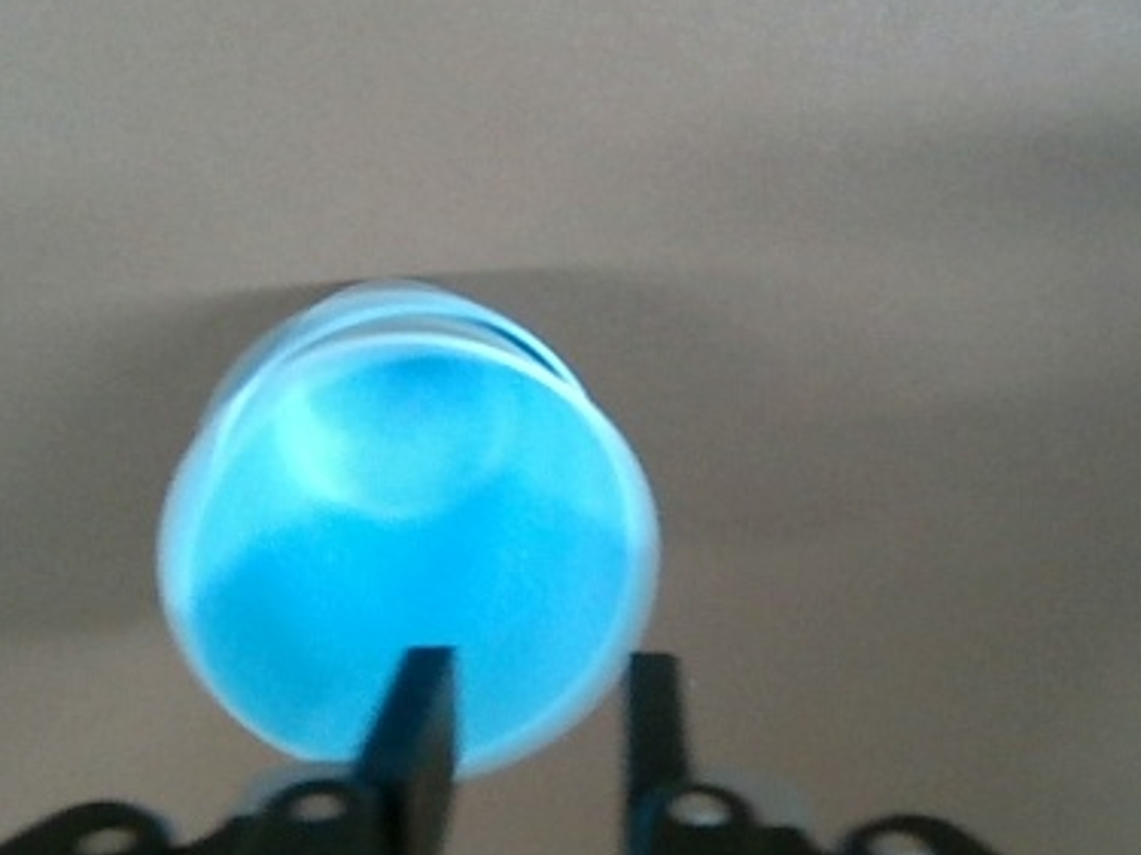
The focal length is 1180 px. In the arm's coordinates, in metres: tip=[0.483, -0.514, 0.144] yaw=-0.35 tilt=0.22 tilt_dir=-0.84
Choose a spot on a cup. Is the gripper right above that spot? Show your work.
Cup: pixel (390, 533)
Where the gripper would land: (473, 496)
Offset right in the image ~ -0.019 m
Offset up in the image ~ -0.008 m
Image right, in the arm's axes = (cos(yaw), sin(yaw)) = (cos(-0.35), sin(-0.35)) = (0.939, -0.343)
Image up, in the arm's axes = (-sin(yaw), cos(yaw)) = (0.343, 0.939)
Move = offset right * image right + offset up * image up = -0.019 * (0.939, -0.343) + (-0.008) * (0.343, 0.939) = (-0.021, -0.001) m
New position = tip + move = (0.483, -0.514) + (-0.021, -0.001) = (0.462, -0.515) m
Length of the move = sqrt((-0.021)**2 + (-0.001)**2) = 0.021 m
Lined up (within 0.02 m)? 0.021 >= 0.02, so no
